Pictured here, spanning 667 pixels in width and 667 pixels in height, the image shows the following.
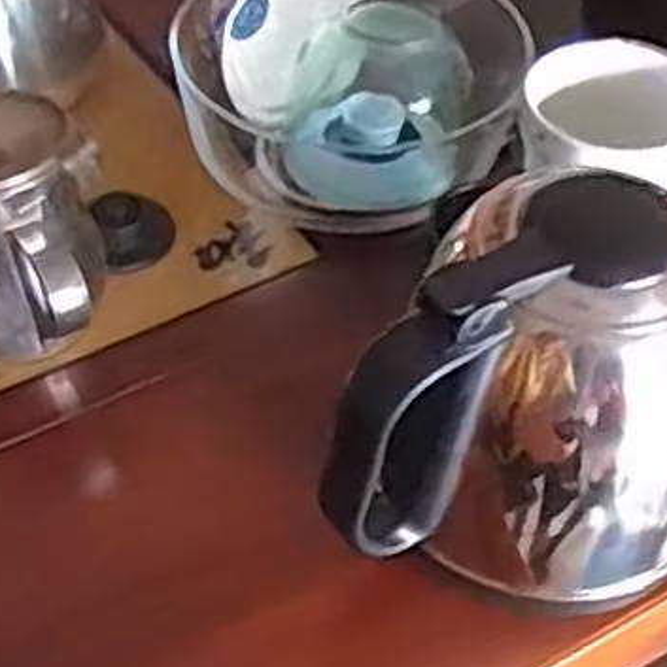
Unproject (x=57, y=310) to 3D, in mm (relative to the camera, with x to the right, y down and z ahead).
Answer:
(-113, -9, 482)

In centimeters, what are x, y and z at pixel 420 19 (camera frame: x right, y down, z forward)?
(4.2, -15.3, 58.6)

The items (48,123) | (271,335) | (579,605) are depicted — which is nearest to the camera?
(579,605)

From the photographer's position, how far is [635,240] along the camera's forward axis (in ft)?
1.283

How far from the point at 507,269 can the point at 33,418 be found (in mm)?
244

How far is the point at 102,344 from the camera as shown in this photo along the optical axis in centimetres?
55.8

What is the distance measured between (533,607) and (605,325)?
0.400 feet

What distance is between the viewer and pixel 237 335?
0.559 m

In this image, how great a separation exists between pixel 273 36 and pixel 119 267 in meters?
0.162

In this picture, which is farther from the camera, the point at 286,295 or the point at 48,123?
the point at 286,295

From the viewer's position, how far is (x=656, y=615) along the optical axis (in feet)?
1.548

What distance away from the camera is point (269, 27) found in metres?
0.650

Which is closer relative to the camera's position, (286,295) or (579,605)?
(579,605)

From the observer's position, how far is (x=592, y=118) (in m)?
0.573

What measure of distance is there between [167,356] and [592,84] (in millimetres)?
240

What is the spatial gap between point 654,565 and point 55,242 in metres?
0.272

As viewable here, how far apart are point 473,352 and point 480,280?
0.075 feet

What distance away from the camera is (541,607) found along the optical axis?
447mm

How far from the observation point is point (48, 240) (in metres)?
0.494

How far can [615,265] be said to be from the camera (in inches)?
15.11

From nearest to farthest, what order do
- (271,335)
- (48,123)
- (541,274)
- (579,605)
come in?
(541,274), (579,605), (48,123), (271,335)

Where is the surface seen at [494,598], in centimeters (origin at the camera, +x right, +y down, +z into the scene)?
(6.1, 10.0, 45.1)

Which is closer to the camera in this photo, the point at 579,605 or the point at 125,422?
the point at 579,605
